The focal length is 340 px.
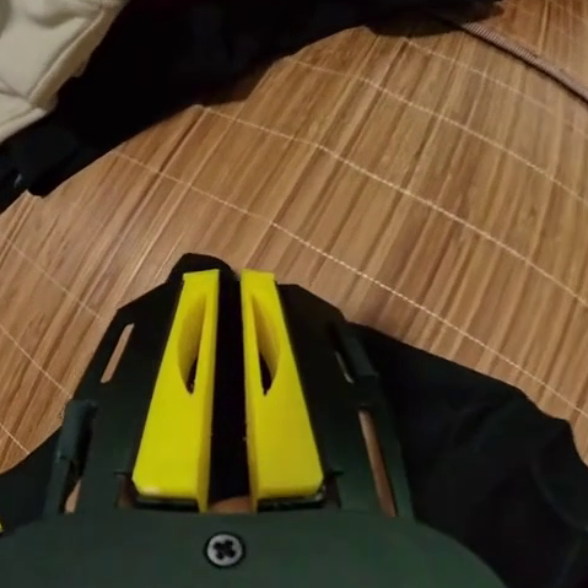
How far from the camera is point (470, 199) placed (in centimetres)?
22.7

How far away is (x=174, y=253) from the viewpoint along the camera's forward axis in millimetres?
237

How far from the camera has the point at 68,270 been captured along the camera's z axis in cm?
24.1

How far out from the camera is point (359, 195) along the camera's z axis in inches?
9.19

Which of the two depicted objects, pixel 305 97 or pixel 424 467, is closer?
pixel 424 467

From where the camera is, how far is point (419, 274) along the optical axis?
0.731 ft

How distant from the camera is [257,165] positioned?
24.3 centimetres

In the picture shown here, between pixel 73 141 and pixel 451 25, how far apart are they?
368mm

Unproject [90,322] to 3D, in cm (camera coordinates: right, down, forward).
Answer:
(-15.7, 2.3, 23.3)

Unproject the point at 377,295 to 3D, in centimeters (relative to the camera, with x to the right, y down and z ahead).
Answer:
(5.5, 0.1, 22.3)

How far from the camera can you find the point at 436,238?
0.23 m

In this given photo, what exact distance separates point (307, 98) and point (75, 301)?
0.25 m

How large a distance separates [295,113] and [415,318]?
6.92 inches

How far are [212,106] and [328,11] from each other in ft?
0.43

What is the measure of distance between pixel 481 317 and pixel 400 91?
0.594 ft

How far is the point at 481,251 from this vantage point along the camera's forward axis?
0.22 metres

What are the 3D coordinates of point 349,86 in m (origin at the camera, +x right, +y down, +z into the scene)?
(0.050, -0.165, 0.247)

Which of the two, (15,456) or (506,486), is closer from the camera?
(506,486)

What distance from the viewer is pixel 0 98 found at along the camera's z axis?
0.677 ft

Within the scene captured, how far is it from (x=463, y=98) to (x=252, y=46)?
175 mm

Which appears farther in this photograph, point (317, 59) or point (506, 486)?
point (317, 59)
